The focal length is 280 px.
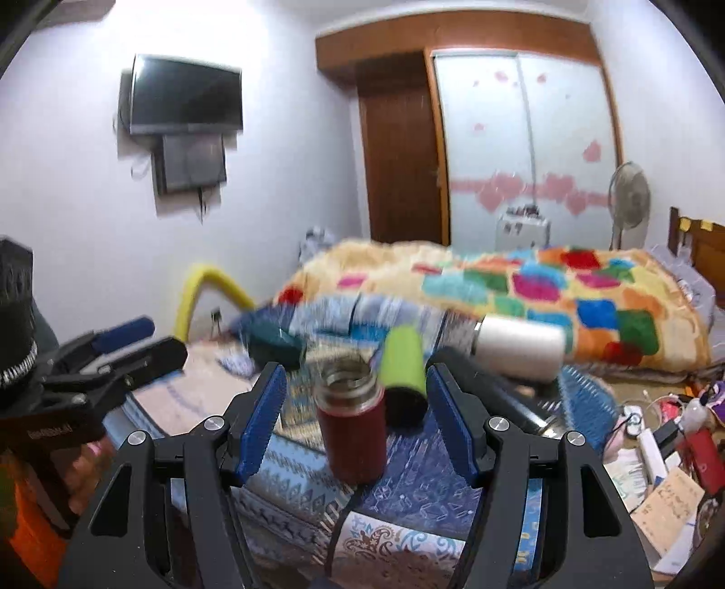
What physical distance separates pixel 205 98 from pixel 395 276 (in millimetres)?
1325

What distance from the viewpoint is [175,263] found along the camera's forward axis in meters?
1.15

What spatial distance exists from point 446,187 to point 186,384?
2085 millimetres

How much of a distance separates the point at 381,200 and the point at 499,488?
9.831 ft

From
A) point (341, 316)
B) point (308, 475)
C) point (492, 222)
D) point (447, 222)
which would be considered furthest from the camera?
point (447, 222)

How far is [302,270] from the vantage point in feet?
3.12

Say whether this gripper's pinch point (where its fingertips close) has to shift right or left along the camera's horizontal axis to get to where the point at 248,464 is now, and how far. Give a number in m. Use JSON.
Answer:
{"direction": "left", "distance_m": 0.031}

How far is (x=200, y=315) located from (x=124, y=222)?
0.64 meters

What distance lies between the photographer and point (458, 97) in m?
1.62

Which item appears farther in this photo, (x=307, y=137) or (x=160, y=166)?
(x=307, y=137)

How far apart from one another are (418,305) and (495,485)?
0.63 meters

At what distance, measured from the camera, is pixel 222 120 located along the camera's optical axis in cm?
114.2

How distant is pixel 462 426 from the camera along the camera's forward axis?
72 millimetres

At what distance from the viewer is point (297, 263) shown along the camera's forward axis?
6.699ft

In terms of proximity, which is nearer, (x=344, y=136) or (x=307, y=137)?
(x=307, y=137)

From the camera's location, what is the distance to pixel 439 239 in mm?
2689

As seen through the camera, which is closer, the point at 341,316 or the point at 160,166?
the point at 341,316

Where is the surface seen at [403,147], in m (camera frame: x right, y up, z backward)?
(0.495, 1.539, -2.486)

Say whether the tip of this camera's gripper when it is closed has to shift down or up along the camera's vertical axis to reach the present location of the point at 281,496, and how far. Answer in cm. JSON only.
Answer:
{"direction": "down", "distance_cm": 16.0}

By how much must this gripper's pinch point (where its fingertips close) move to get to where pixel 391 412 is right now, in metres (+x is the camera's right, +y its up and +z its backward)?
(0.041, -0.091, -0.172)

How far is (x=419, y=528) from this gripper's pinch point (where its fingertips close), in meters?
0.18

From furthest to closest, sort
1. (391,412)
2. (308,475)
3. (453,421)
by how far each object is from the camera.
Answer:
1. (391,412)
2. (308,475)
3. (453,421)

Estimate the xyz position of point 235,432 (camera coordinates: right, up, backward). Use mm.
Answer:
(-35, -39, -71)

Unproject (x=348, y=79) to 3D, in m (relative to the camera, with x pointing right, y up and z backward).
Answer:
(-0.063, 2.217, -2.164)

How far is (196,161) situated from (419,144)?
2.11m

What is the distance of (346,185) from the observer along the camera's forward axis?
260.7 cm

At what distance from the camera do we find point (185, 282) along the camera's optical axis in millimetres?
1209
